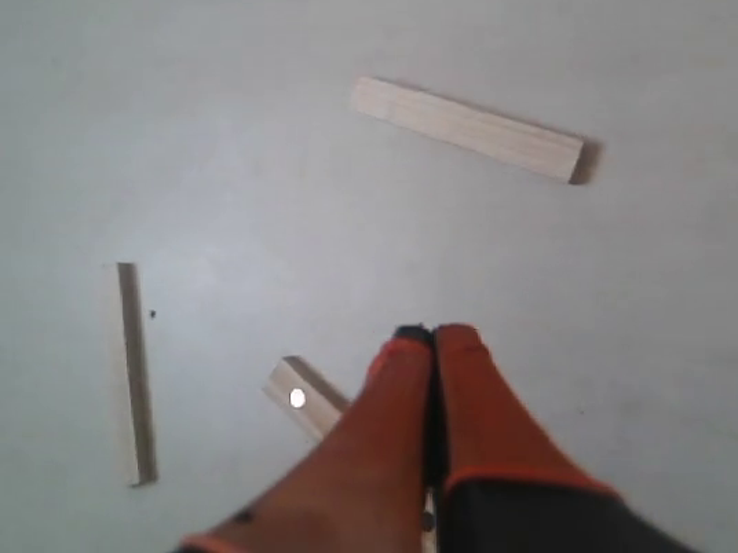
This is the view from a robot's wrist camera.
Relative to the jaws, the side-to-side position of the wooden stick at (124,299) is 16.4 centimeters to the left.
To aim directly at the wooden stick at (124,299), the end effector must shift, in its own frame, down.
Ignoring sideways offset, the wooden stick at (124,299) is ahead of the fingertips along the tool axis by 22.2 centimeters.
